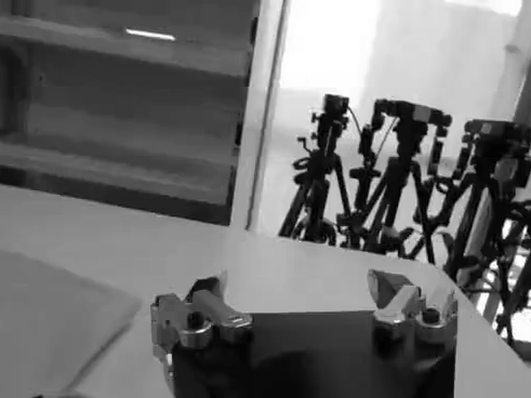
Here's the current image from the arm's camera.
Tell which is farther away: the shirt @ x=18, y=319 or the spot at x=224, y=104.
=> Of the shirt @ x=18, y=319 and the spot at x=224, y=104, the more remote from the camera is the spot at x=224, y=104.
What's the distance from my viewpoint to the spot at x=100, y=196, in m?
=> The spot at x=100, y=196 sits 1.45 metres from the camera.
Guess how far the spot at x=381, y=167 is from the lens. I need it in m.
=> The spot at x=381, y=167 has a depth from the camera of 1.20 metres.
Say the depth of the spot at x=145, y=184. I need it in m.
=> From where the picture was taken, the spot at x=145, y=184 is about 1.07 metres away.
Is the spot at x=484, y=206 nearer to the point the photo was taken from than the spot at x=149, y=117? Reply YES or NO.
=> YES
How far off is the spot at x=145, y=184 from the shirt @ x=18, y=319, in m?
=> The 3D distance between the shirt @ x=18, y=319 and the spot at x=145, y=184 comes to 0.80 metres.
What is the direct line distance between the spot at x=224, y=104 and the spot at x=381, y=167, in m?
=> As the crow flies, the spot at x=224, y=104 to the spot at x=381, y=167 is 0.62 metres.
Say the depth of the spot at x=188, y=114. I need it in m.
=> From where the picture was taken, the spot at x=188, y=114 is about 1.38 metres away.
